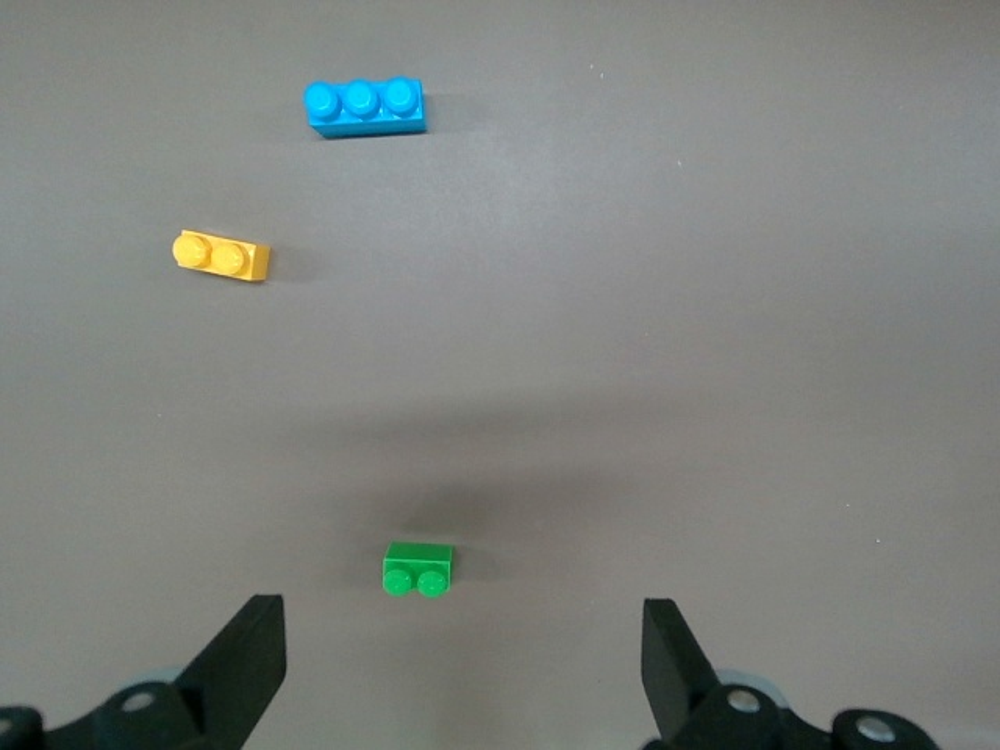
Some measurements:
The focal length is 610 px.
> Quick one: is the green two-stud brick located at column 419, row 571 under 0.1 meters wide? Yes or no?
Yes.
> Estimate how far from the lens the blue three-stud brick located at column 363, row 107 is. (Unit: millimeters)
480
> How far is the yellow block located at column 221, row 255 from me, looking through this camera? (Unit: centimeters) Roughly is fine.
51
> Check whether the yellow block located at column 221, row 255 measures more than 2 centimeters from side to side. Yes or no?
Yes.
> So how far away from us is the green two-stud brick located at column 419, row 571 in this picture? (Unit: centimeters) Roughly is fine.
56
